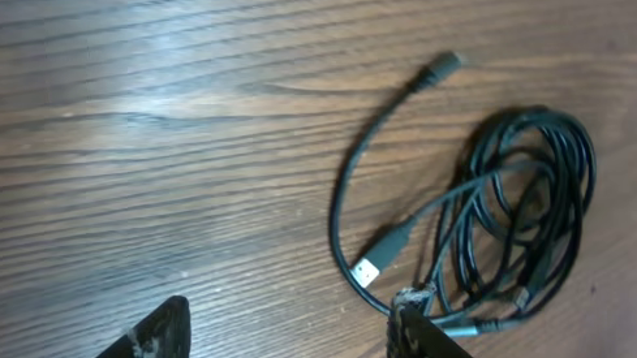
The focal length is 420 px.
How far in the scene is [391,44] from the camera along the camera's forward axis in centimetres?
23.1

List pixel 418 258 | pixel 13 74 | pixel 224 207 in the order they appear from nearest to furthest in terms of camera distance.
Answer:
pixel 13 74 → pixel 224 207 → pixel 418 258

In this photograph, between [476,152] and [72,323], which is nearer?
[72,323]

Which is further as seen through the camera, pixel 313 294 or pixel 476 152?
pixel 476 152

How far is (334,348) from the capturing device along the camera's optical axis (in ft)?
0.829

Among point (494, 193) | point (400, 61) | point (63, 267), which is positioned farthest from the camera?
point (494, 193)

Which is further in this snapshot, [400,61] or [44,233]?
[400,61]

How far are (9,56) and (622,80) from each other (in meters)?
0.406

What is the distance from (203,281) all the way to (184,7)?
12.7cm

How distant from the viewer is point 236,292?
214 mm

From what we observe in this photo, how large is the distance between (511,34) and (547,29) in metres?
0.036

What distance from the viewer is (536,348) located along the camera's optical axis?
35.8 centimetres

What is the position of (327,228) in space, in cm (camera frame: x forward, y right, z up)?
(23.3, 0.5, -2.7)

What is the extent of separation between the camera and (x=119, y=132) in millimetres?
173

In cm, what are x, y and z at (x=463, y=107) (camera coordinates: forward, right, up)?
(26.6, 8.9, 4.4)

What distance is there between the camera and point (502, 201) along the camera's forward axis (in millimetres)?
295

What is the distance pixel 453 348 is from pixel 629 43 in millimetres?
372

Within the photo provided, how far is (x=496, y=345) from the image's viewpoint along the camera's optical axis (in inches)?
13.04

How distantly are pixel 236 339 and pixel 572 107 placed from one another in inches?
11.24

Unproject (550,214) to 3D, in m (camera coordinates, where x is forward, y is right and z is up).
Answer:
(0.314, 0.167, -0.025)

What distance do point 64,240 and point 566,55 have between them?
33.1 centimetres

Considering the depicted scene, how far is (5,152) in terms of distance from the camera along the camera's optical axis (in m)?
0.154

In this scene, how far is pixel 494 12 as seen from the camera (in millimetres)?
264
